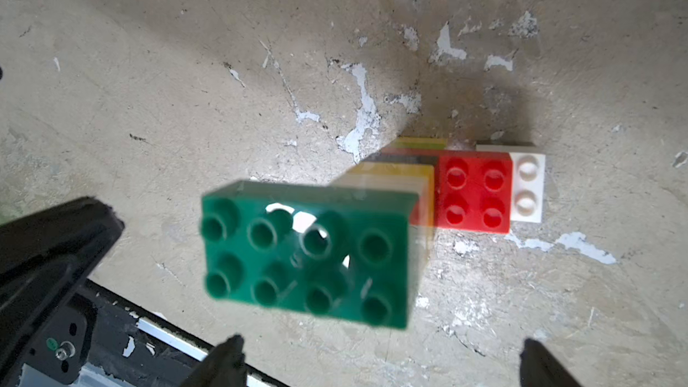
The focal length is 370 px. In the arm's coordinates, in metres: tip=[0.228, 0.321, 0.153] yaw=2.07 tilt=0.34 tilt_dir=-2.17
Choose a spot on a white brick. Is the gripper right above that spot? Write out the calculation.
White brick: at (528, 189)
Spot straight below the gripper: (413, 195)
Gap right in the picture ≈ 0.059 m
Gap up in the picture ≈ 0.018 m
Picture right, in the arm's axes = (cos(yaw), sin(yaw)) = (cos(2.07), sin(2.07)) = (-0.479, 0.878)
Picture up, in the arm's axes = (-sin(yaw), cos(yaw)) = (-0.878, -0.479)
Move = gap right × picture right + gap up × picture up = 0.059 × (-0.479, 0.878) + 0.018 × (-0.878, -0.479) = (-0.044, 0.043) m
New position = tip + move = (0.228, 0.321) + (-0.044, 0.043) = (0.184, 0.364) m
Length of the move = √((-0.044)² + 0.043²) = 0.062 m
Lined up (within 0.02 m)? 0.062 ≥ 0.02, so no
